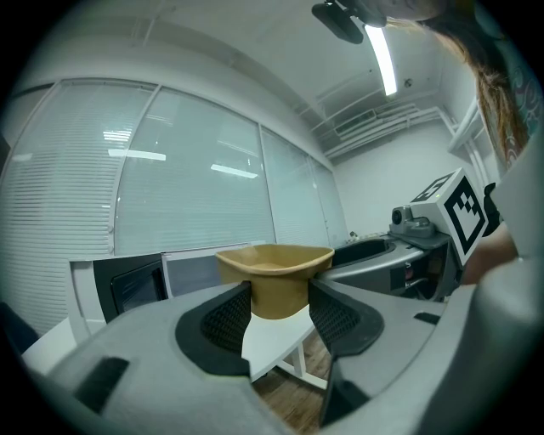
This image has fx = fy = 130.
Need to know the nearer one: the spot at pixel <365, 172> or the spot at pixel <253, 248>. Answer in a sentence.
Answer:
In this photo, of the spot at pixel <365, 172> and the spot at pixel <253, 248>, the one closer to the camera is the spot at pixel <253, 248>.
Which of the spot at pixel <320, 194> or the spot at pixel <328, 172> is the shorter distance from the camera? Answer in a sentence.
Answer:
In the comparison between the spot at pixel <320, 194> and the spot at pixel <328, 172>, the closer to the camera is the spot at pixel <320, 194>.
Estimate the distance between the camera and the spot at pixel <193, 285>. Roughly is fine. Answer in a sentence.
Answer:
From the lens, the spot at pixel <193, 285> is about 0.6 m away.
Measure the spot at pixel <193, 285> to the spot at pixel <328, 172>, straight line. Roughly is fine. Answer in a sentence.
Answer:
The direct distance between the spot at pixel <193, 285> and the spot at pixel <328, 172> works out to 2.9 m.
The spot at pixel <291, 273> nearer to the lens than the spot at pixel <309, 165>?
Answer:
Yes.
